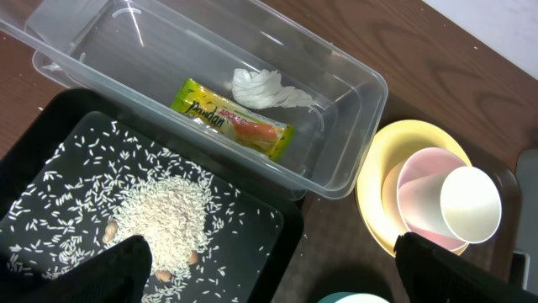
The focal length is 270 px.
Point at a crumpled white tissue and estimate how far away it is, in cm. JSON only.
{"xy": [267, 88], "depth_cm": 30.5}
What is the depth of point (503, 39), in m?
0.439
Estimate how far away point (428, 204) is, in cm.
28.1
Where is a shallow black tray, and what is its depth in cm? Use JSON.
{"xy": [50, 135], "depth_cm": 26.7}
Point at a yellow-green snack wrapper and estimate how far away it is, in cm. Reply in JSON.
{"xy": [234, 128], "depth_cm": 31.0}
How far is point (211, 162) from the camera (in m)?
0.302
